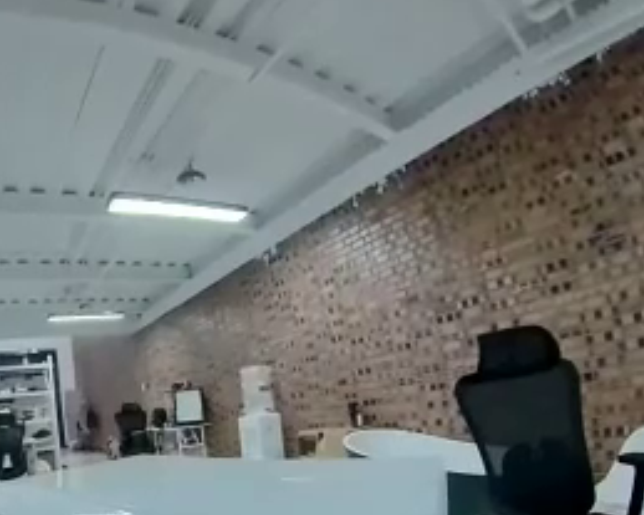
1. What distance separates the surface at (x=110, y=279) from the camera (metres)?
The surface at (x=110, y=279) sits about 4.026 metres away.
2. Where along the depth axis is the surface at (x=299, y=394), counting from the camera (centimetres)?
It's about 344.8 centimetres away.
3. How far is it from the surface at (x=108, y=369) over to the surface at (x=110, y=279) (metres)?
1.310 metres or so.
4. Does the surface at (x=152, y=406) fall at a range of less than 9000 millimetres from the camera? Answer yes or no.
Yes
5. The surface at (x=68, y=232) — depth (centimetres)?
About 320.0 centimetres.
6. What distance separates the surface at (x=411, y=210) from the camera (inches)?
About 119.4 inches from the camera.
